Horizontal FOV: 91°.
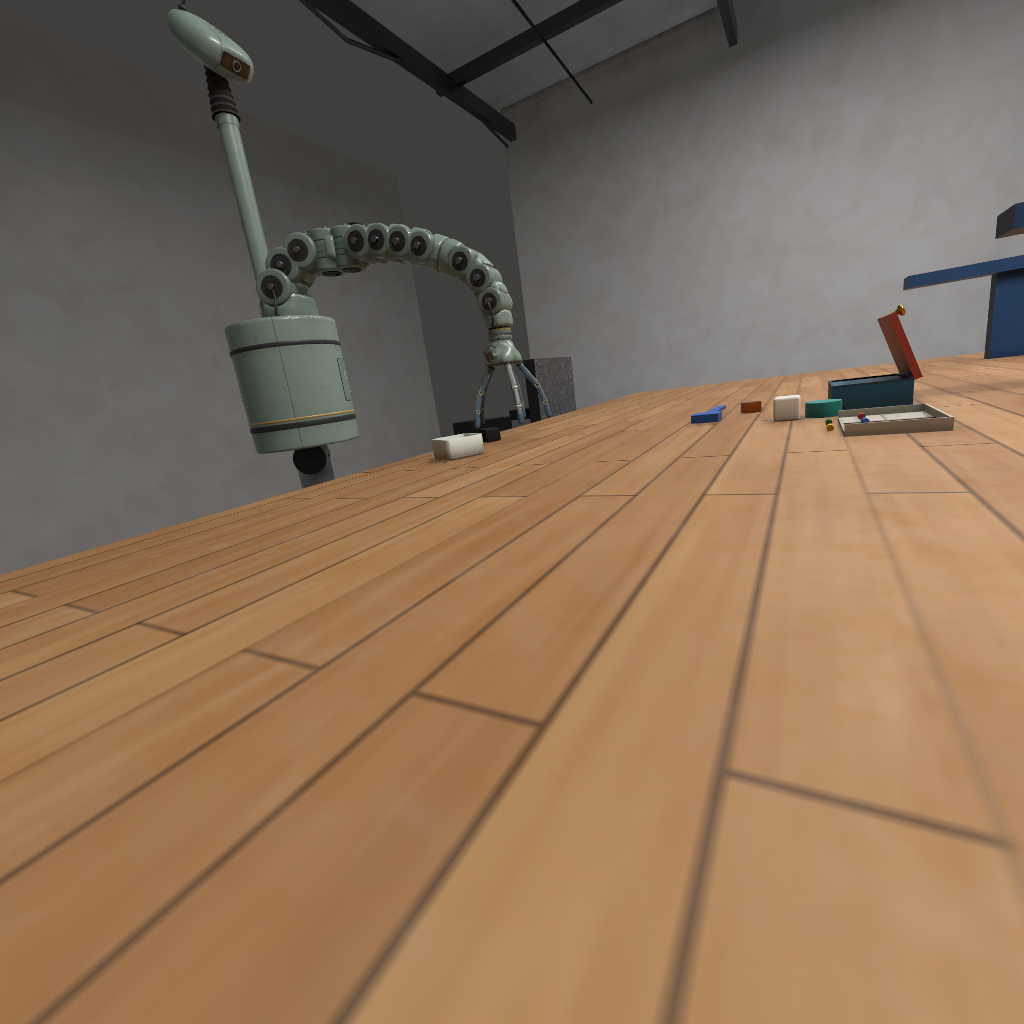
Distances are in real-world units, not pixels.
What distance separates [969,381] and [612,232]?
5981 millimetres

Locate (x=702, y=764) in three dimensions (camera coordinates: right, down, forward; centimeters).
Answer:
(6.7, 8.8, 17.4)

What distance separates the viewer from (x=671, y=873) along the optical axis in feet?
0.453

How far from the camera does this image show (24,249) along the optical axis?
4.174m

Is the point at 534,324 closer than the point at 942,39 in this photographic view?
No

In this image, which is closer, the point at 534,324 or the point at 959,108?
the point at 959,108

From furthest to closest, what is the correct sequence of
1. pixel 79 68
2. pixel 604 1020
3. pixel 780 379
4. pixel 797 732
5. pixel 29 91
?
1. pixel 79 68
2. pixel 29 91
3. pixel 780 379
4. pixel 797 732
5. pixel 604 1020

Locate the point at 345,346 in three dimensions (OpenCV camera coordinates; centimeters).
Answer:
(-237.7, -236.3, 708.4)

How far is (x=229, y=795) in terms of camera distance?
19.0 cm

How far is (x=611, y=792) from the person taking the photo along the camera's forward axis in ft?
0.549

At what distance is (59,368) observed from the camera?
4.376 m

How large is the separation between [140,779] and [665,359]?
22.303 feet

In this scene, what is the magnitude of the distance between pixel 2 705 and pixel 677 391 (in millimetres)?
2523

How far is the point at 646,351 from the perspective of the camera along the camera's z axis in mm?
6418

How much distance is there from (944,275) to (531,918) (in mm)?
2365

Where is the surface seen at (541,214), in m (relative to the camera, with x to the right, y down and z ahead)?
(0.392, -3.950, 6.587)

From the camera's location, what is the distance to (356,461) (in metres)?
7.273

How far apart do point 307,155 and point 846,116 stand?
6.253 metres

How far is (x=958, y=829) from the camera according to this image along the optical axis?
13.9cm

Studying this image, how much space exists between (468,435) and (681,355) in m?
5.826

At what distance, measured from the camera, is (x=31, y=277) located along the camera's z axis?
13.823ft

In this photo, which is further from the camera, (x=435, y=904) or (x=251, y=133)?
(x=251, y=133)

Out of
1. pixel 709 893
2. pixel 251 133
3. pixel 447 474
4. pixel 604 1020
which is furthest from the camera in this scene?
pixel 251 133
